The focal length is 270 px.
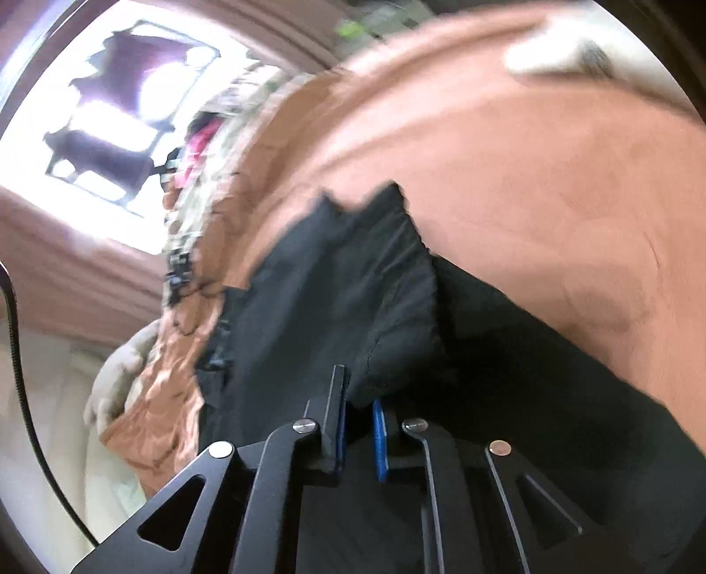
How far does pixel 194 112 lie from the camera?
1022mm

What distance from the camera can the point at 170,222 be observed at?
1.152 m

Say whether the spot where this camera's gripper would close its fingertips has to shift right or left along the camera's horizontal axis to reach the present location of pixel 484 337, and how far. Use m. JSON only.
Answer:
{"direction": "right", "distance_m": 0.054}

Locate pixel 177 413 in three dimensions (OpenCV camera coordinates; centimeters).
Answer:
(-46.2, 28.0, 55.0)

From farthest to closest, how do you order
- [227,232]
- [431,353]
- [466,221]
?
[227,232] → [466,221] → [431,353]

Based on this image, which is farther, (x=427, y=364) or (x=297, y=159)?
(x=297, y=159)

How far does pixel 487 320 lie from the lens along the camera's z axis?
0.357ft

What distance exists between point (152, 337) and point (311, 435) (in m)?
1.263

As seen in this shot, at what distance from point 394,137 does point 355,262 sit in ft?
0.514

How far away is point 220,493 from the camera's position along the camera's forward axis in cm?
4.8

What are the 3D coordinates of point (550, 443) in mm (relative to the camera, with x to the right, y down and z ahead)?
(77, 55, 78)

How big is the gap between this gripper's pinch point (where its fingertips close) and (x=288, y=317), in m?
0.121

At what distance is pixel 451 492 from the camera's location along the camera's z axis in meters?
0.050

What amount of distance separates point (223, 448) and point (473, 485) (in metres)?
0.071

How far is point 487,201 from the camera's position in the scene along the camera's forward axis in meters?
0.148

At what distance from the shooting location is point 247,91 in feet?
3.397

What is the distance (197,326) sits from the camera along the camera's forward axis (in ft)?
1.749

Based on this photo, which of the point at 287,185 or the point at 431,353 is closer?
the point at 431,353

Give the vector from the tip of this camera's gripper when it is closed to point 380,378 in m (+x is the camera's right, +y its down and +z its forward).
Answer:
(0.008, -0.009, -0.029)

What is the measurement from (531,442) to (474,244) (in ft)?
0.364

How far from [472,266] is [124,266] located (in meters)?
1.537

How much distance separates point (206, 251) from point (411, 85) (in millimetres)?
500

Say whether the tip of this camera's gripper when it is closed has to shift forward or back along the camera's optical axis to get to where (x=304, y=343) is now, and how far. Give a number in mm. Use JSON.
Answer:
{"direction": "forward", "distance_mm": 82}

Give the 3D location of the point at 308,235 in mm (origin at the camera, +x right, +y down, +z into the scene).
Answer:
(-48, -69, 262)

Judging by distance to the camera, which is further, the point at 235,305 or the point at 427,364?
the point at 235,305

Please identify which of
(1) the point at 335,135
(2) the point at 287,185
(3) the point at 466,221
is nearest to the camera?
(3) the point at 466,221

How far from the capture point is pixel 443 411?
112 millimetres
